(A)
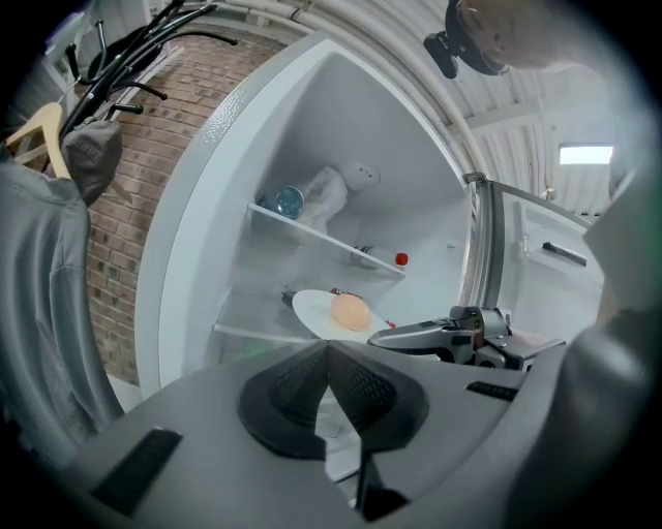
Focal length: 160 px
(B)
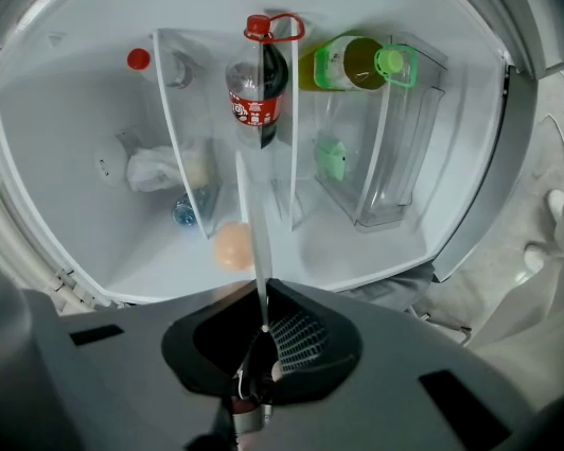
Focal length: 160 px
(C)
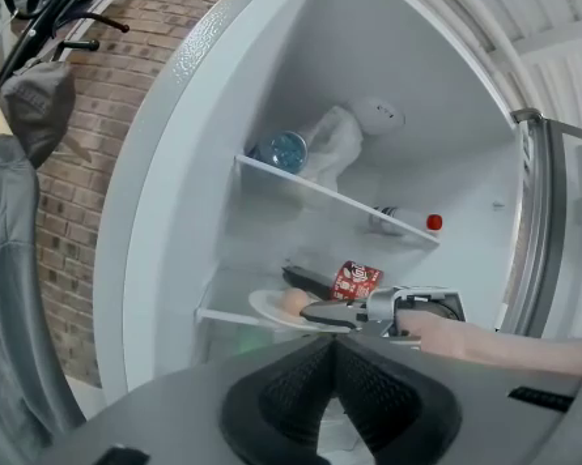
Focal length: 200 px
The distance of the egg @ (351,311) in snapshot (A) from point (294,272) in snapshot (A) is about 40 centimetres.
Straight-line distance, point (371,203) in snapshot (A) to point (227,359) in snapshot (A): 67 centimetres.
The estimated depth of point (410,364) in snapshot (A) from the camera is 7 centimetres.
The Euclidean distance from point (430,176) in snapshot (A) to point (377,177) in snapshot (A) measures 13 centimetres.
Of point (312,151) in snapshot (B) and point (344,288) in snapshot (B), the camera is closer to point (344,288) in snapshot (B).
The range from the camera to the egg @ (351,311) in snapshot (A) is 18 centimetres.
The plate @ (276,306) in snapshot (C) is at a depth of 31 centimetres.
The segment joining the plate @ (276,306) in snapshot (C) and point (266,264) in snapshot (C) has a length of 24 centimetres.
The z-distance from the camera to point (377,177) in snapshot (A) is 36 centimetres.
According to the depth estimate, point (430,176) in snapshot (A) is 29 centimetres from the camera.
